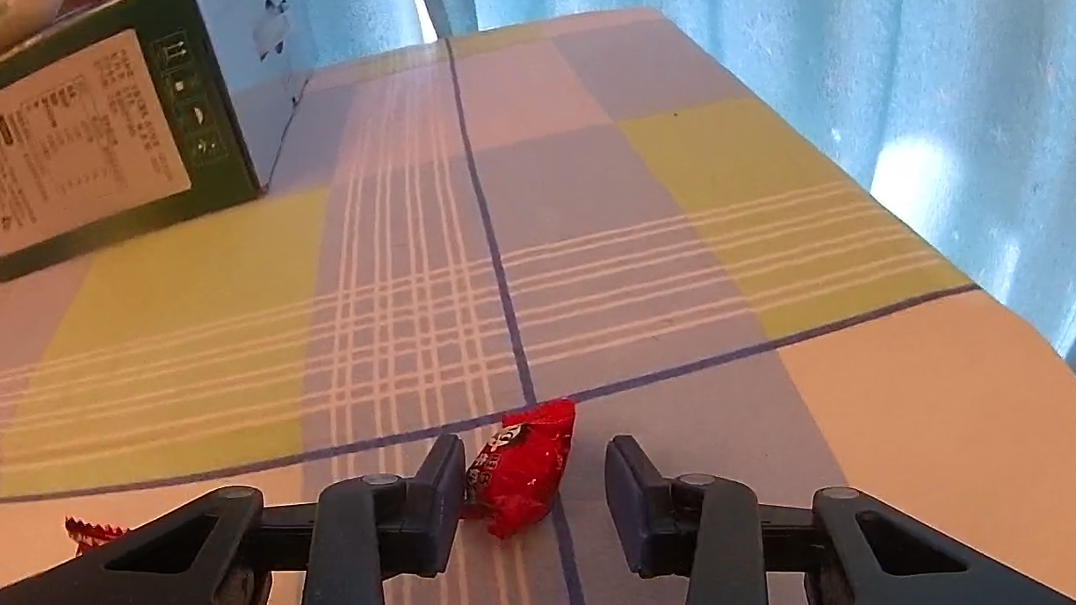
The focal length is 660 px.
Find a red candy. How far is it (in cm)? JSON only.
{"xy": [512, 482], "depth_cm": 15.7}
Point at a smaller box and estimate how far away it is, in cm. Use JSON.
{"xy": [146, 113], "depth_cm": 28.7}
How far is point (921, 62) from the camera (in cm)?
54.1
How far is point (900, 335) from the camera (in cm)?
19.1
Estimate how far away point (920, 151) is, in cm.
59.9
